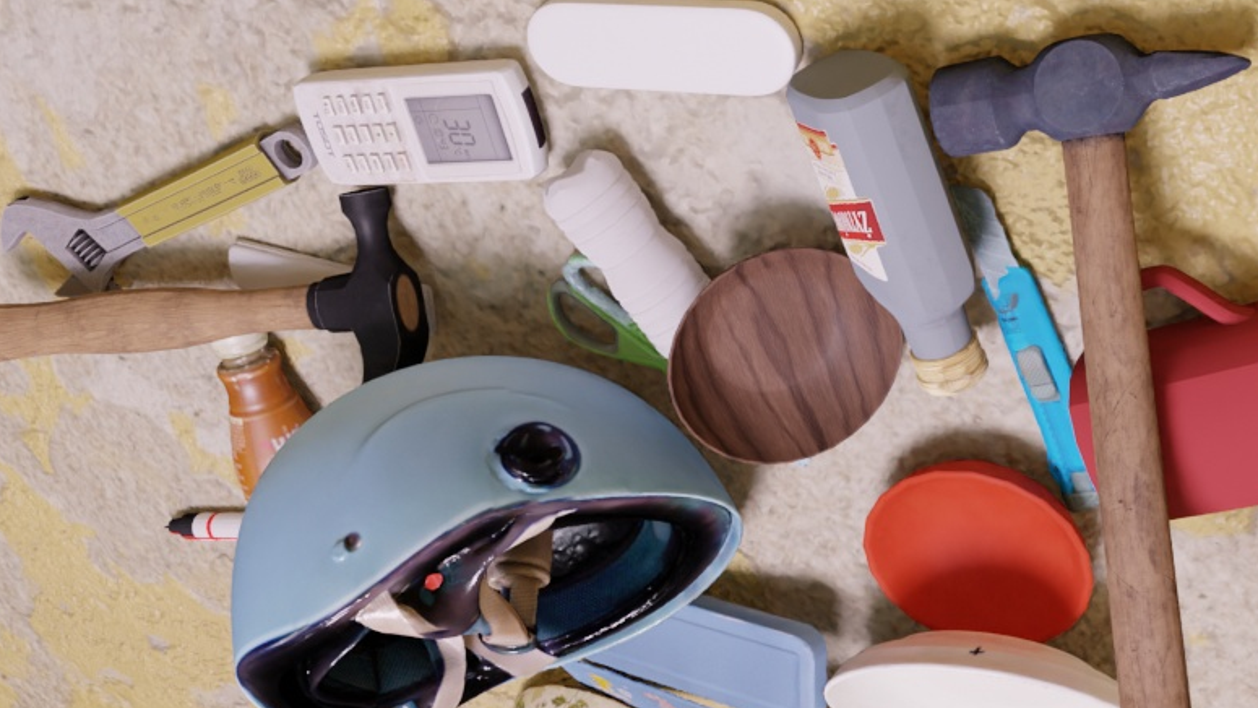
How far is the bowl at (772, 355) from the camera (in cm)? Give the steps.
Edge pixels: (668, 355), (903, 355)
Physical span ≈ 11.7 cm
Span in the image = 903 - 668 = 235 px
Focal length ≈ 1490 px
Depth = focal length × physical span / span in the image = 1490 × 11.7 / 235 = 74.2 cm
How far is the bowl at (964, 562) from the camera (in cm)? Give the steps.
Edge pixels: (864, 550), (1089, 552)
Physical span ≈ 11.9 cm
Span in the image = √((1089 - 864)² + (552 - 550)²) = 225 px
Depth = focal length × physical span / span in the image = 1490 × 11.9 / 225 = 78.8 cm
